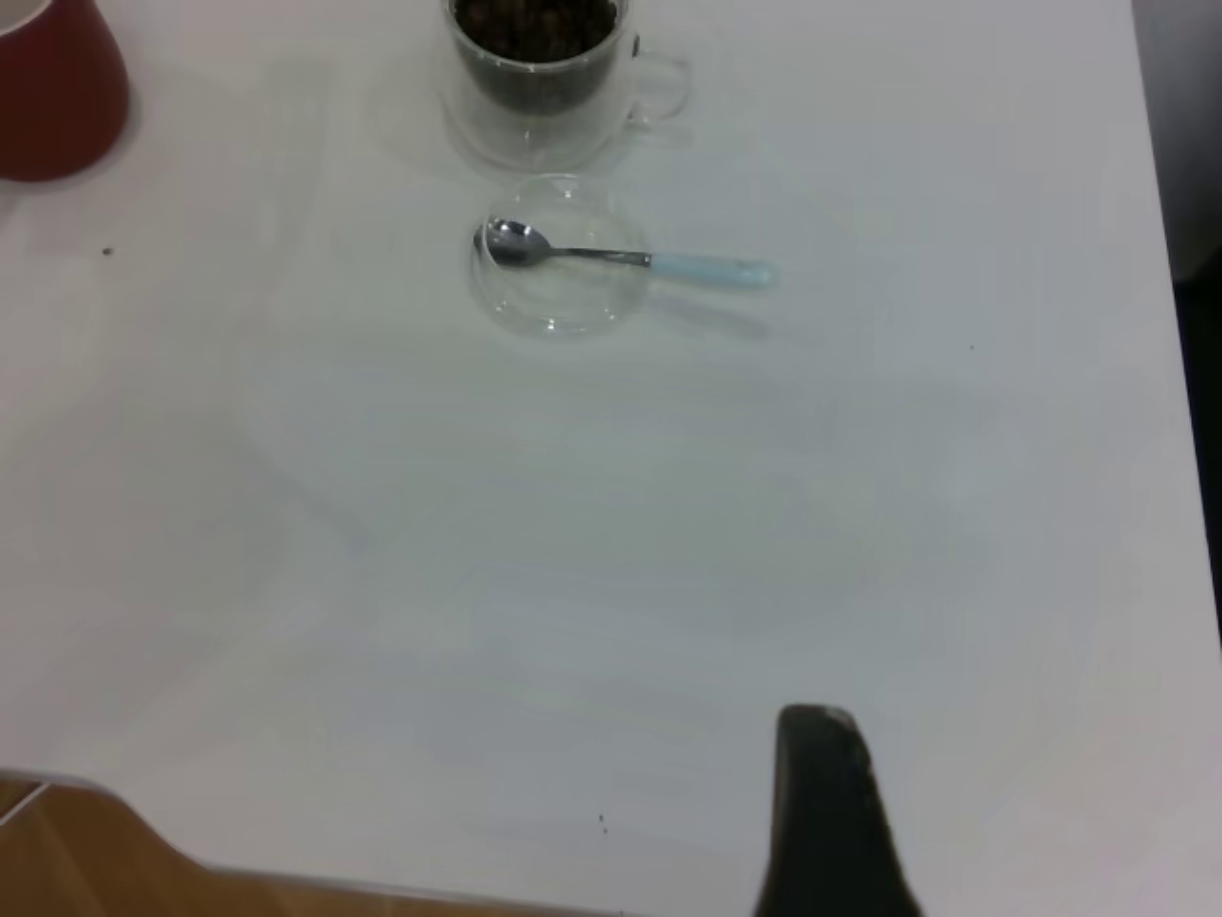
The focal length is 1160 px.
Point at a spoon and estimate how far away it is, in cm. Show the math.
Location: (516, 243)
Endpoints: (476, 238), (768, 286)
Apparent size = sqrt((768 - 476)^2 + (286 - 238)^2) = 296 px
Actual size: about 14.3 cm
Depth = focal length * actual size / apparent size = 1160 * 14.3 / 296 = 56.0 cm
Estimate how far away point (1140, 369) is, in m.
0.553
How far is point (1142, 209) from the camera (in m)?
0.596
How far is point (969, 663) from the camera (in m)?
0.485
